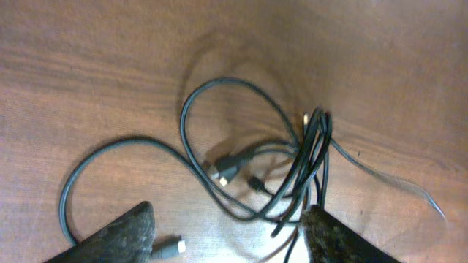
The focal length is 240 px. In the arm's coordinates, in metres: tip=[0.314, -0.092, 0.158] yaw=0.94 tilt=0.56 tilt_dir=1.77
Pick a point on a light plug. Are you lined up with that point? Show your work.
Light plug: at (173, 247)
Spot straight below the gripper: (170, 155)
Error right in the picture ~ 0.004 m
Error up in the picture ~ -0.101 m
Picture right, in the arm's axes = (cos(yaw), sin(yaw)) = (cos(0.94), sin(0.94)) = (0.590, 0.808)
Picture up, in the arm's axes = (-sin(yaw), cos(yaw)) = (-0.808, 0.590)
Move = error right * picture right + error up * picture up = 0.004 * (0.590, 0.808) + (-0.101) * (-0.808, 0.590) = (0.084, -0.056) m
New position = tip + move = (0.314, -0.092) + (0.084, -0.056) = (0.398, -0.148) m
Length of the move = sqrt(0.084**2 + (-0.056)**2) = 0.101 m
Lined up (within 0.02 m)? 0.101 >= 0.02, so no
